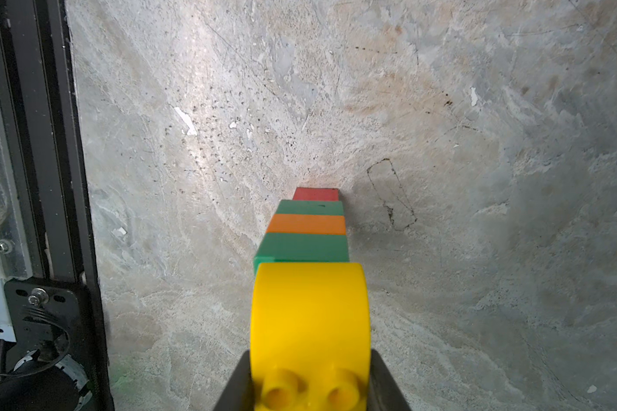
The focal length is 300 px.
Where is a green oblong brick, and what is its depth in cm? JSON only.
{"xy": [284, 246], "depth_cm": 10.5}
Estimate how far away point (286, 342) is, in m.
0.079
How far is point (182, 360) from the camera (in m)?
0.287
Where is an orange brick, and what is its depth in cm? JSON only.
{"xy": [310, 224], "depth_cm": 12.3}
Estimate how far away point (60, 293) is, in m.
0.260
